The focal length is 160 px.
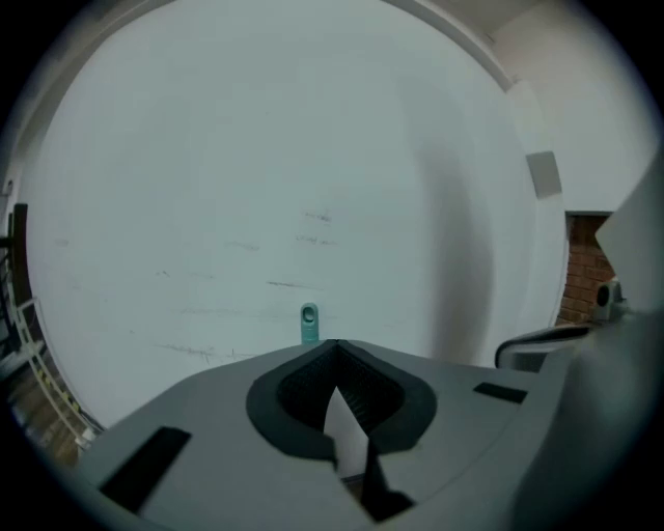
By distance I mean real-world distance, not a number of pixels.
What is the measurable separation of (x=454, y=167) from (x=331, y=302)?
1.120 ft

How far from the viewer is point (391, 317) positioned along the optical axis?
0.762ft

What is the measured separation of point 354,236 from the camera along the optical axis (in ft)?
0.66

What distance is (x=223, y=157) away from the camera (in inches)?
5.80

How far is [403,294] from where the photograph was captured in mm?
232

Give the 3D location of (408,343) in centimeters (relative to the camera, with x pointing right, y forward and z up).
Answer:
(13.5, 24.9, -14.3)

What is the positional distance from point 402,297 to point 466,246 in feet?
0.60

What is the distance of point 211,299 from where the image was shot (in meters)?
0.17

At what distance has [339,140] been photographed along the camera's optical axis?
17.9 cm

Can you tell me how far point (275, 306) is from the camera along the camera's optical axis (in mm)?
188

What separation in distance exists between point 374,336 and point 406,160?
28.2 centimetres

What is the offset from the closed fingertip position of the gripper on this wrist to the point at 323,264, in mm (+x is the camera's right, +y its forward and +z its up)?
(-21, 86, 53)

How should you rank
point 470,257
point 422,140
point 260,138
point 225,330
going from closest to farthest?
1. point 260,138
2. point 225,330
3. point 422,140
4. point 470,257

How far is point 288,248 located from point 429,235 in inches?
8.53

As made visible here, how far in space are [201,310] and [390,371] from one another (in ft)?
0.73

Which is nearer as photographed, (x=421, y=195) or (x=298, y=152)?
(x=298, y=152)

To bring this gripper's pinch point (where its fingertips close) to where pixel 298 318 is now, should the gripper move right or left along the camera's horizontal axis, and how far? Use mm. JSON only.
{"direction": "left", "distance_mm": 54}

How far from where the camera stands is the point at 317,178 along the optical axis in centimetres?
18.0

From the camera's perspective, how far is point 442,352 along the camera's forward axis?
10.79 inches

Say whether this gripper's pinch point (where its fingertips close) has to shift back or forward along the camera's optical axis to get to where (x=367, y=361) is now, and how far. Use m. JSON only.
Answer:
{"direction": "back", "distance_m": 0.035}

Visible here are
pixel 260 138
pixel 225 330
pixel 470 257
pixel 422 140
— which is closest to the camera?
pixel 260 138

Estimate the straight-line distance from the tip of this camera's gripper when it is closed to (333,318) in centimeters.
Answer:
10.2

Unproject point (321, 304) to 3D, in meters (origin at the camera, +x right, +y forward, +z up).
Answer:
(-0.016, 0.202, -0.053)

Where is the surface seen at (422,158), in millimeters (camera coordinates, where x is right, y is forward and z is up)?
(150, 212, 179)

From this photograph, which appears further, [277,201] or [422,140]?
[422,140]

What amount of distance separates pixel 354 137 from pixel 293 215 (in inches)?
5.57
